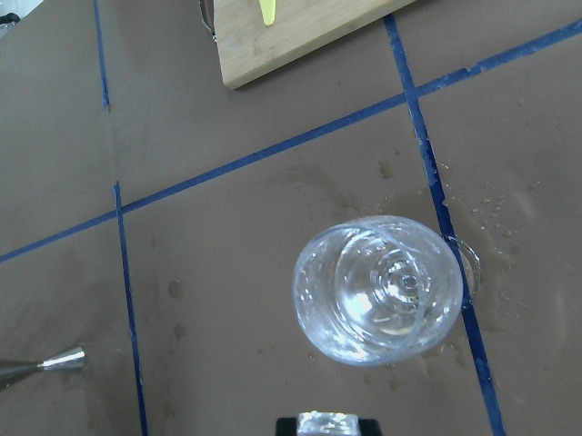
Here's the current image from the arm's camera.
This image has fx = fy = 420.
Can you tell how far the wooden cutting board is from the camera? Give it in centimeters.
45.6 centimetres
